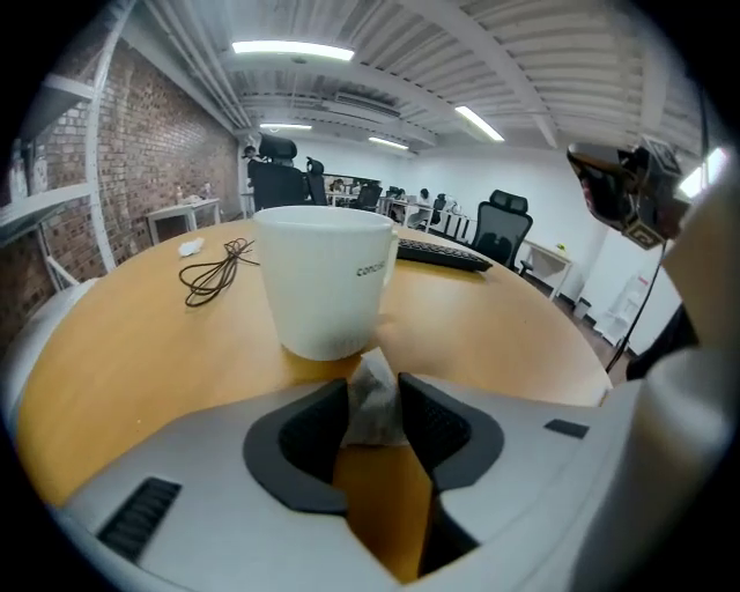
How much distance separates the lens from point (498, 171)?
288.5 centimetres

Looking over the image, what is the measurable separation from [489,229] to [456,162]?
3.83 meters

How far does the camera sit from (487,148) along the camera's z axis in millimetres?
2898

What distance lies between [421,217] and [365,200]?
6.286 ft

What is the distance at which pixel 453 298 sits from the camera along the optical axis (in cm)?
24.5

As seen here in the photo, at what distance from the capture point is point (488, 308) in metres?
0.23

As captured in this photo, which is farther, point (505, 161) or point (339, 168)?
point (339, 168)

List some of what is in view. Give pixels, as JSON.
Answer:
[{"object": "cup", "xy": [324, 278]}]

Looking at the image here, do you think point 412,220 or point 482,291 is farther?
point 412,220

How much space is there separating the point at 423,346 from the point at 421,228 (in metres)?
4.94

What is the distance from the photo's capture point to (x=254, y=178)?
0.79 m

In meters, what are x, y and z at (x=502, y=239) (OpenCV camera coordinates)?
(1.186, -0.494, 1.320)

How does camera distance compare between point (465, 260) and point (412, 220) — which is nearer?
point (465, 260)

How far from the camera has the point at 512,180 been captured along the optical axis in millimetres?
2702

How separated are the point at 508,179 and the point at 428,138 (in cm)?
238.4

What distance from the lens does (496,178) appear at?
298.2 cm

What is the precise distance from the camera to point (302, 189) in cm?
118.9

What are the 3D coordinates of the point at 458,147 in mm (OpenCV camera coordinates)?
(2273, -3828, 3446)
